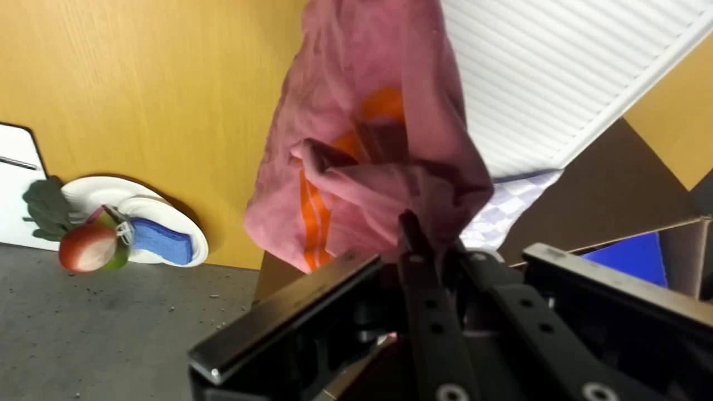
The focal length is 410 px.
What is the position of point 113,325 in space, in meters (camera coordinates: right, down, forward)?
(-0.426, 0.219, 0.720)

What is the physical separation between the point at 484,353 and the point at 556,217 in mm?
332

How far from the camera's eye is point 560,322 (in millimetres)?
90

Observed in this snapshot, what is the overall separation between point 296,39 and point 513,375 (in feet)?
1.623

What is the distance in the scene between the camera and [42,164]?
0.664 metres

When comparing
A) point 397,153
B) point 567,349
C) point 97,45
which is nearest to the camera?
point 567,349

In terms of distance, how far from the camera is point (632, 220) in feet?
1.155

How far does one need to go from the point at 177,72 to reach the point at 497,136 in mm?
460

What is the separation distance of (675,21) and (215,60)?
0.480 meters

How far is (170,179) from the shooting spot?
67.5cm

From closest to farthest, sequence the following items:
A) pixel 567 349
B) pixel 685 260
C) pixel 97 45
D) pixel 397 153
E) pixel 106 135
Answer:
pixel 567 349
pixel 397 153
pixel 685 260
pixel 97 45
pixel 106 135

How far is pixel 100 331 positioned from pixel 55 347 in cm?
6.5

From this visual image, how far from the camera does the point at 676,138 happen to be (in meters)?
0.587

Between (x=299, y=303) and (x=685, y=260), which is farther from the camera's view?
(x=685, y=260)

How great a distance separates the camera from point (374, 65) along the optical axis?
0.175 meters

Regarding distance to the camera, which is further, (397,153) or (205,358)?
(397,153)

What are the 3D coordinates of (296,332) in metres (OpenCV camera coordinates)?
(-0.014, 0.030, 0.094)

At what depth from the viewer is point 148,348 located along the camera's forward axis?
0.699m

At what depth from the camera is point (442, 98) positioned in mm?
158

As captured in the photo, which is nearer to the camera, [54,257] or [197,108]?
[197,108]

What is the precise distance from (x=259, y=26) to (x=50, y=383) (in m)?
0.630

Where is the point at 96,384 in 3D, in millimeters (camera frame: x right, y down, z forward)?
(-410, 290, 647)

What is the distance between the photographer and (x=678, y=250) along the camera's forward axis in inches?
15.17
